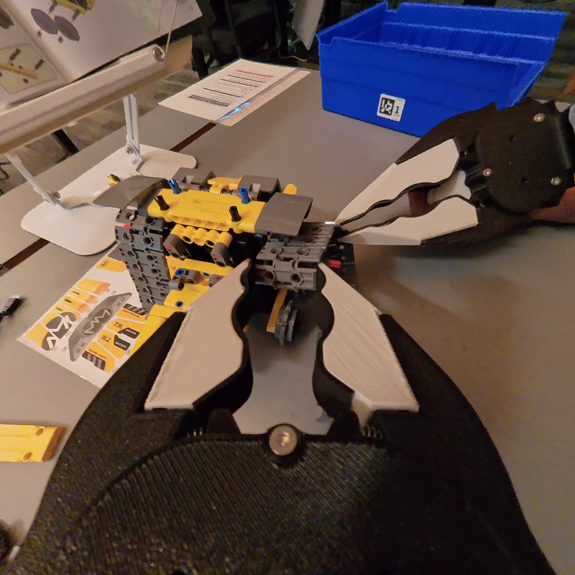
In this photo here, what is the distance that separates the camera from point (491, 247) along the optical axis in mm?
264

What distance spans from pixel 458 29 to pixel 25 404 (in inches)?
30.30

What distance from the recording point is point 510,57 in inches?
15.44

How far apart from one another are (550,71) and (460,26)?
113.11 inches

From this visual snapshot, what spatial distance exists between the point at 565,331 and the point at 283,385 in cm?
25.1

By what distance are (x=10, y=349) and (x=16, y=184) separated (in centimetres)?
237.8

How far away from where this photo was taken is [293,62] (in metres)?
2.559

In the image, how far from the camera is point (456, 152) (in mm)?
175

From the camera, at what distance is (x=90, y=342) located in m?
0.238

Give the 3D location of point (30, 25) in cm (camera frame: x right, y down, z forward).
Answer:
(-20.8, -21.3, 19.6)

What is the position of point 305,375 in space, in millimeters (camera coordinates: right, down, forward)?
(15, 76, 207)

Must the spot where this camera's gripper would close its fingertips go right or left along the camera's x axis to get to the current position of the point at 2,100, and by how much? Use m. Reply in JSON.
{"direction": "left", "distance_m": 0.226}

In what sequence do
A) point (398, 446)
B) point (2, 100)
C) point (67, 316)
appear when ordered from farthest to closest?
1. point (67, 316)
2. point (2, 100)
3. point (398, 446)

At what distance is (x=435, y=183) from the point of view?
17.9cm

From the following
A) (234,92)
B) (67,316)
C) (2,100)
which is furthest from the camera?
(234,92)

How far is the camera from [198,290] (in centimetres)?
15.8

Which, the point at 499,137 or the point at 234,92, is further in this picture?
the point at 234,92

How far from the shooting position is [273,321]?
186mm

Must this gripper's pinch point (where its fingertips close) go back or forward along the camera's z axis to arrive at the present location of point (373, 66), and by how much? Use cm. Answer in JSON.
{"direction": "forward", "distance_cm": 20.0}

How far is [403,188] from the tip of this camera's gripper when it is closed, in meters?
0.111

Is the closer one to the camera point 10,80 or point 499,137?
point 499,137

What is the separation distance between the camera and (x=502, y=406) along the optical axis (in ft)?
0.607

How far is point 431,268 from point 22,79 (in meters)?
0.402

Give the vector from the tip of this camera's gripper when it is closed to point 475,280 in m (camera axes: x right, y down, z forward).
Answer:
(0.190, 0.008, 0.092)

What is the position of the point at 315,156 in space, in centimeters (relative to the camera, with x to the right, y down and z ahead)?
(4.5, -20.6, 38.0)

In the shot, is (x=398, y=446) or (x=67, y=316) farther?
(x=67, y=316)

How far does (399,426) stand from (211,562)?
0.148ft
